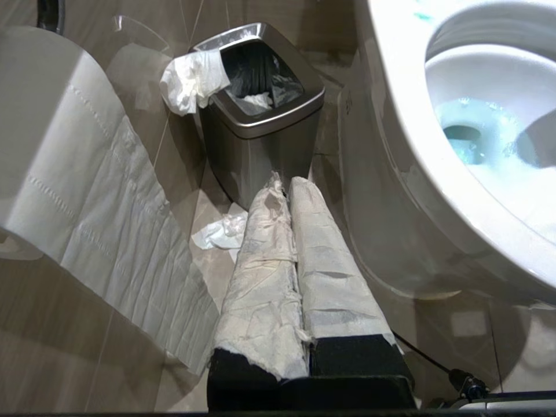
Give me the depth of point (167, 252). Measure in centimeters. 33.6cm
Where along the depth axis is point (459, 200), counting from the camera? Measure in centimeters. 38.1cm
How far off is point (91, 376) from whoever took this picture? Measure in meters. 0.421m
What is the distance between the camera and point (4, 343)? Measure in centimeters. 27.2cm
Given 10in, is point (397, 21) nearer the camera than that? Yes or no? no
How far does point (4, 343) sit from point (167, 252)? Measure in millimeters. 142mm
